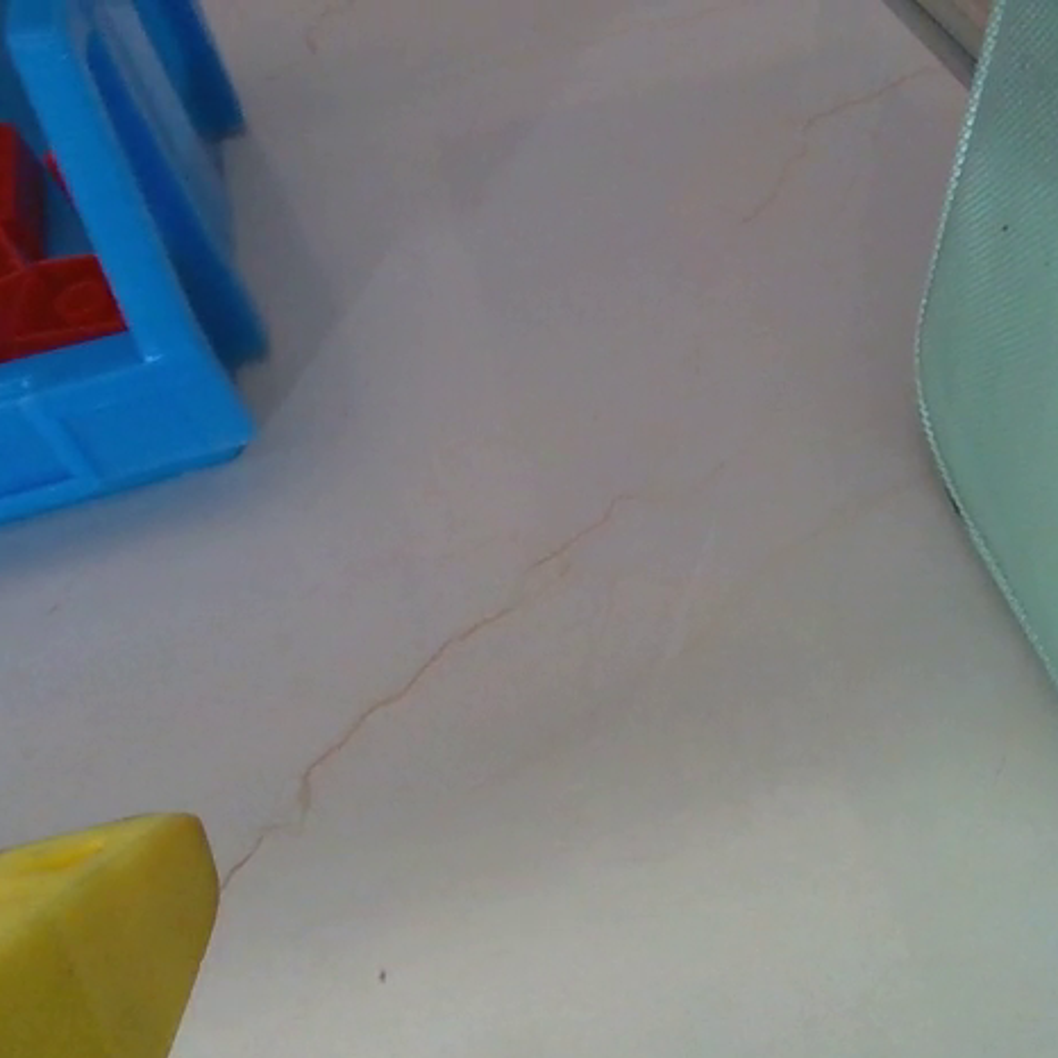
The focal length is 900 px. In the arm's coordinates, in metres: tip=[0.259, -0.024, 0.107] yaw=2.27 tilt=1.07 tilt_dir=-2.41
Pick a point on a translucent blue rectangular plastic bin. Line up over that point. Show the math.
Translucent blue rectangular plastic bin: at (94, 103)
Where the gripper would land: (681, 997)
Gap right in the picture ≈ -0.118 m
Gap up in the picture ≈ 0.154 m
Picture right, in the arm's axes = (cos(yaw), sin(yaw)) = (cos(2.27), sin(2.27)) = (-0.644, 0.765)
Picture up, in the arm's axes = (-sin(yaw), cos(yaw)) = (-0.765, -0.644)
Move = gap right · picture right + gap up · picture up = -0.118 · (-0.644, 0.765) + 0.154 · (-0.765, -0.644) = (-0.042, -0.189) m
Goal = tip + move = (0.259, -0.024) + (-0.042, -0.189) = (0.217, -0.213) m
Distance to move = √((-0.042)² + (-0.189)²) = 0.194 m
Already lined up (within 0.02 m)? 0.194 ≥ 0.02, so no
